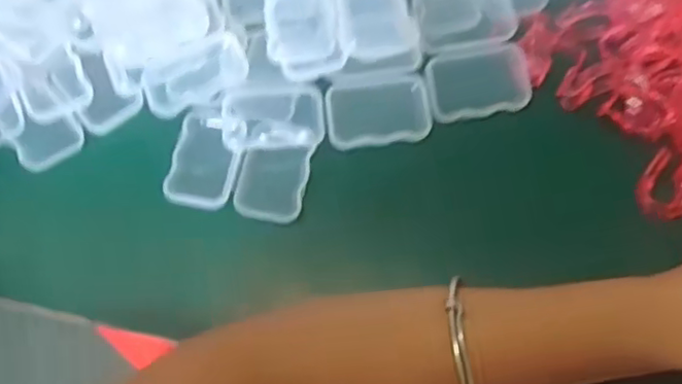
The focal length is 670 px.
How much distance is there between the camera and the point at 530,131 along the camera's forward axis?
54.7cm

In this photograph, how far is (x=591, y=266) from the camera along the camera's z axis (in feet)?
1.81

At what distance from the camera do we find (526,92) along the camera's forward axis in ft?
1.24

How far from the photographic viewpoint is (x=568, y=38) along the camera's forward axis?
1.309ft

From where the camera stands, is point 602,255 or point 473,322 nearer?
point 473,322

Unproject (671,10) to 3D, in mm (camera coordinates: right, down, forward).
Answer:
(186, -101, 385)

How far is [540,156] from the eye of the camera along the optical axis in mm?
550

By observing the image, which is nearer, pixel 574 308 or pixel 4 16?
pixel 574 308

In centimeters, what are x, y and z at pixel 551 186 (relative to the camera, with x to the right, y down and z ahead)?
(17.4, -0.3, 55.3)

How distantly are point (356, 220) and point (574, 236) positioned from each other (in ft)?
0.60

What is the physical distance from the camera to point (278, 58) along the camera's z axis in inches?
14.39

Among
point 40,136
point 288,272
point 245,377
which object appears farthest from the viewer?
point 288,272

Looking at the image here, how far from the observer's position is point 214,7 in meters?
0.38

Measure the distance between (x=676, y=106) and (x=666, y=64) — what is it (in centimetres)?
3.0

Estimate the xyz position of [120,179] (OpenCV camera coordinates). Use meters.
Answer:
(-0.140, -0.007, 0.424)

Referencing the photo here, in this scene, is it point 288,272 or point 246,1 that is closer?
point 246,1

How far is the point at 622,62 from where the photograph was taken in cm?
38.0

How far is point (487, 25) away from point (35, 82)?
0.26 metres

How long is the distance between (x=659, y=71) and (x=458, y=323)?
0.20 m

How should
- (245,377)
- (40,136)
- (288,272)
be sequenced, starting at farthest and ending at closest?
(288,272)
(40,136)
(245,377)

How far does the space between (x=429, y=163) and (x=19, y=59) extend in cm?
30.1

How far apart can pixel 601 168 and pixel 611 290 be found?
11.04 inches

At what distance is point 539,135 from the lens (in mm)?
546
